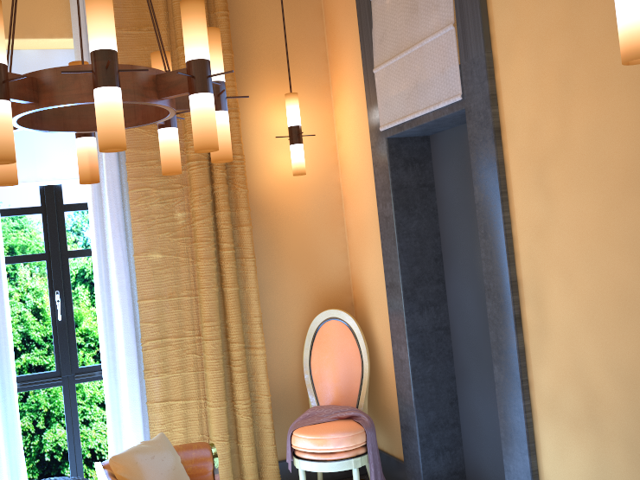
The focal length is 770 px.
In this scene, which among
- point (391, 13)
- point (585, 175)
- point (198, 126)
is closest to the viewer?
point (198, 126)

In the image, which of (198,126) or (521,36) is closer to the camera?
(198,126)

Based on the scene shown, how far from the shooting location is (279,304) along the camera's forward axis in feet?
16.7

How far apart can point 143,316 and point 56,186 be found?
103 cm

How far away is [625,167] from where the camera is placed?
2847mm

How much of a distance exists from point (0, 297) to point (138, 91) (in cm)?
228

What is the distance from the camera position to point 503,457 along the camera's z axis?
3.70 meters

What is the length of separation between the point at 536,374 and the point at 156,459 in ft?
6.00

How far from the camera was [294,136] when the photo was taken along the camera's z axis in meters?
4.91

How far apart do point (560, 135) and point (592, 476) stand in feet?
4.56

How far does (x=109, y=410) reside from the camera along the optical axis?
4.57 metres

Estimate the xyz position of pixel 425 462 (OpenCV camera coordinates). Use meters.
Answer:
(0.61, 1.29, 4.51)

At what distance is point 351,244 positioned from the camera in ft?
17.1

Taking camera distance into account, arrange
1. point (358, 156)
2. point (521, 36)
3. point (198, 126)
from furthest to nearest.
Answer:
point (358, 156) > point (521, 36) > point (198, 126)

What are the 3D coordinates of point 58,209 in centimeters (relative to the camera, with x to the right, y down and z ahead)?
(-167, -19, 483)

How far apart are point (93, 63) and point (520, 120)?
6.18ft

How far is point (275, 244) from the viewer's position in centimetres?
509

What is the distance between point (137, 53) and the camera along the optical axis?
4652mm

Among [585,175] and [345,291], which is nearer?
[585,175]

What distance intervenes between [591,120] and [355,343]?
2414mm

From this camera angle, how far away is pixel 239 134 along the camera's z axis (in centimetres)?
481

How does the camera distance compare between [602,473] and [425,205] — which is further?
[425,205]

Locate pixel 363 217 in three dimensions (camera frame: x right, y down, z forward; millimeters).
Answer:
(282, -147, 4994)
